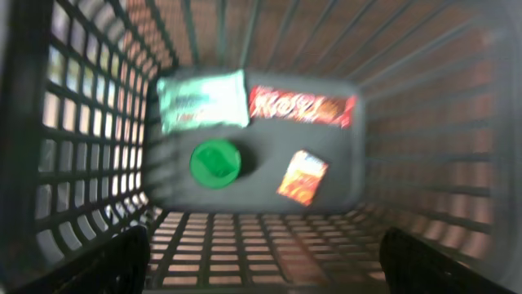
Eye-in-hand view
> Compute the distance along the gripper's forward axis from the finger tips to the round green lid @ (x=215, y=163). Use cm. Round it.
22
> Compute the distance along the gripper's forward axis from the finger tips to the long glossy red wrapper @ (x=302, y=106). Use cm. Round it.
35
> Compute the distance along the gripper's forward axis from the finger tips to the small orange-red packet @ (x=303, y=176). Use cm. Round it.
28
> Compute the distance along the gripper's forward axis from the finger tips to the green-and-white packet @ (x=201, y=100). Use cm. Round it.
32
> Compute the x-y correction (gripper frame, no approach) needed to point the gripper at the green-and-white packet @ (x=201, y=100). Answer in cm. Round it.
9 left, 4 down
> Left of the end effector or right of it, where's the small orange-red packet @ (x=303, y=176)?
right
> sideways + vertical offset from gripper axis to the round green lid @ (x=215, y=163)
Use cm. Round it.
6 left, 10 down
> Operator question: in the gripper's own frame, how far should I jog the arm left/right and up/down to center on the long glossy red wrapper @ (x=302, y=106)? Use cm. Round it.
6 right, 6 down
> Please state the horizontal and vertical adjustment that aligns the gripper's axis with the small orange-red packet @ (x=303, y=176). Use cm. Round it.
6 right, 15 down
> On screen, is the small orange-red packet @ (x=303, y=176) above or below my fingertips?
above
